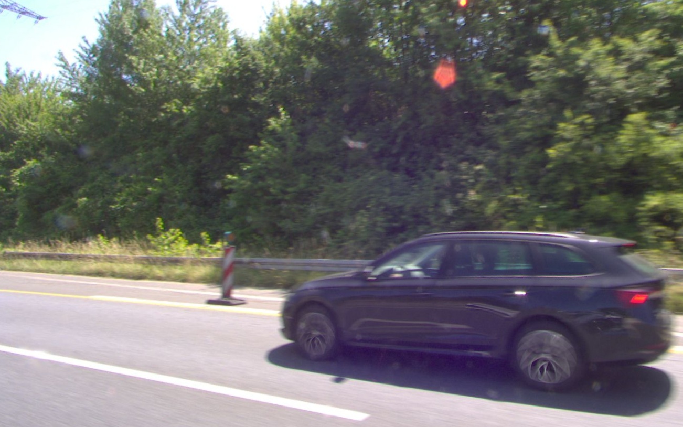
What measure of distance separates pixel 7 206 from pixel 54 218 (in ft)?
22.6

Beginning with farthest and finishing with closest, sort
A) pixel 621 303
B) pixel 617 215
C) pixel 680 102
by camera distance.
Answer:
pixel 680 102
pixel 617 215
pixel 621 303

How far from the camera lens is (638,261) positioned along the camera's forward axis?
4.39 m

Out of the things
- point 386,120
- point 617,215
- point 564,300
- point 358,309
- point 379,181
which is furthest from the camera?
point 386,120

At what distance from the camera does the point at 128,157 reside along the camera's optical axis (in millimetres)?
28739

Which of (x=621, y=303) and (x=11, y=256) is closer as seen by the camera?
(x=621, y=303)

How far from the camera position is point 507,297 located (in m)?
4.78

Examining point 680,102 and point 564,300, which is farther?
point 680,102

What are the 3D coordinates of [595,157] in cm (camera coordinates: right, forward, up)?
(629, 1215, 136)

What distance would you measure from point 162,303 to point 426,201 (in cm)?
735

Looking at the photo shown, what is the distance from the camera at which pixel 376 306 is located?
562 cm

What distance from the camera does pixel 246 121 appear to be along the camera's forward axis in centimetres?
2365

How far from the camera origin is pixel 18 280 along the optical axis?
17884 millimetres

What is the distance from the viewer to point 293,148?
2003 centimetres

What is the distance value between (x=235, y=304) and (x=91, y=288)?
19.8 ft

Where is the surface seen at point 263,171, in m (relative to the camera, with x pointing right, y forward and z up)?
(-3.02, 20.88, 1.59)

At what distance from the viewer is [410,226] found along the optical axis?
15.0 meters

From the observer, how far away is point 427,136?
60.1 ft

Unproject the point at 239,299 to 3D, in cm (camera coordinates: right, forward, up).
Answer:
(-213, 1124, -176)

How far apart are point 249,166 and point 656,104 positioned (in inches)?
586

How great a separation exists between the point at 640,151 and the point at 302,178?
11.1 m

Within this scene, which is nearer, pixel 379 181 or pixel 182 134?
pixel 379 181

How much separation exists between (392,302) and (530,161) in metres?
9.55
